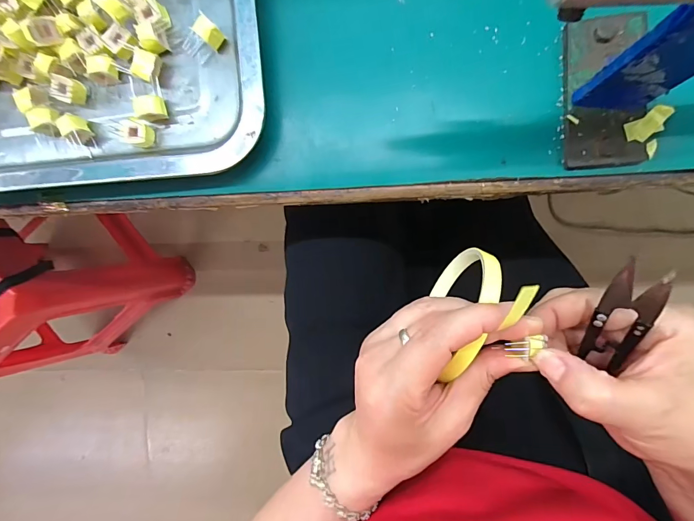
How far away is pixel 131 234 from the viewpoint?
859 mm

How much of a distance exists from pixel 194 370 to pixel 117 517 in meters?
0.510

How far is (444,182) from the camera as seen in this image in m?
0.225

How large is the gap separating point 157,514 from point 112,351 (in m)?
0.497

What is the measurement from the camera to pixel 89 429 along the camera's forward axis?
3.355 ft

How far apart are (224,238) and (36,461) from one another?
80.4 cm

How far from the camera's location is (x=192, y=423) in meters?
1.065

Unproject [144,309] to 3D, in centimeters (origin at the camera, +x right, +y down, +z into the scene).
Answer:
(-49.0, 11.7, 90.0)

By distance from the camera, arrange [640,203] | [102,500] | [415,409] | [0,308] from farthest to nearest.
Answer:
[102,500] > [640,203] > [0,308] > [415,409]

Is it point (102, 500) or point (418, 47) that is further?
point (102, 500)

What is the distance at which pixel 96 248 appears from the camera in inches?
37.16

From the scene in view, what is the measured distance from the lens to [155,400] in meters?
1.043

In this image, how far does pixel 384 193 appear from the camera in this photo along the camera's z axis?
0.233m

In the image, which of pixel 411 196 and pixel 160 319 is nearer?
pixel 411 196

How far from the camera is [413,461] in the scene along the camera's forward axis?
0.204m

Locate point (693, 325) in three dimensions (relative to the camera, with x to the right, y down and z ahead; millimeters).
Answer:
(167, 31, 180)

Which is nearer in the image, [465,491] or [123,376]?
[465,491]

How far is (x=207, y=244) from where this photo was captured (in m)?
0.998

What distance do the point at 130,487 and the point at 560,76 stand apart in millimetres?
1368

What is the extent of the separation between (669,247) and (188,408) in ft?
4.249

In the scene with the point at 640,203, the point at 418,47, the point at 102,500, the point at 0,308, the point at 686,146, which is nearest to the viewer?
the point at 418,47

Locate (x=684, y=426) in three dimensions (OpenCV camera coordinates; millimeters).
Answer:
(152, 75, 168)

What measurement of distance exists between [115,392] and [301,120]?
3.571 feet
